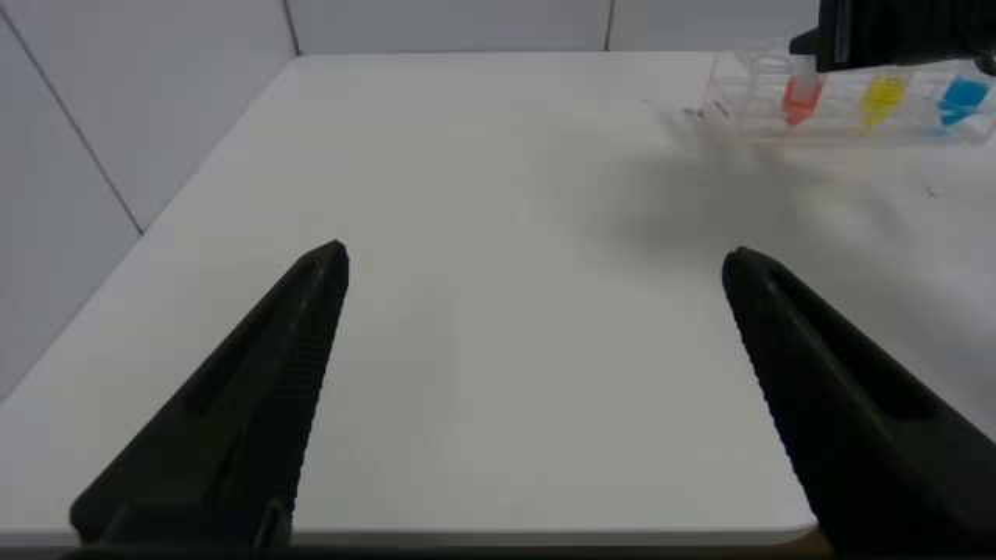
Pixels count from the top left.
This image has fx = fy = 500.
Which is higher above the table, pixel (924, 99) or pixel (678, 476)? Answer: pixel (924, 99)
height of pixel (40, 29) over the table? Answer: 136 mm
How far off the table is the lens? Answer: 225 mm
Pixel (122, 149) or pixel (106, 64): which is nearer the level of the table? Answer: pixel (122, 149)
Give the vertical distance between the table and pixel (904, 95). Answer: 30 mm
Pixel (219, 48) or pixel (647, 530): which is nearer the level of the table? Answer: pixel (647, 530)
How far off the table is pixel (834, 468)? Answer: 148 mm
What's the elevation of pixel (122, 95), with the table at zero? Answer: 83 mm
